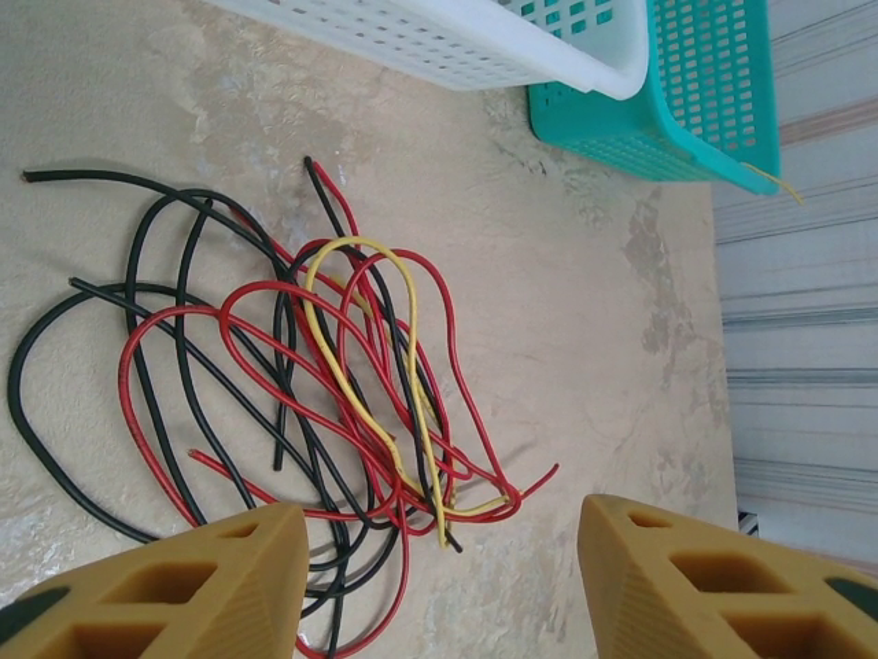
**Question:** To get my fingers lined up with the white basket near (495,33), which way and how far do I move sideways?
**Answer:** Best guess: 20 millimeters to the right.

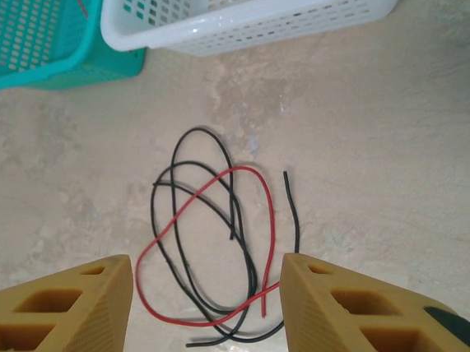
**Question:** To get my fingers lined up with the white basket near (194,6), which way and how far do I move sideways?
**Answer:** Best guess: 16 millimeters to the left.

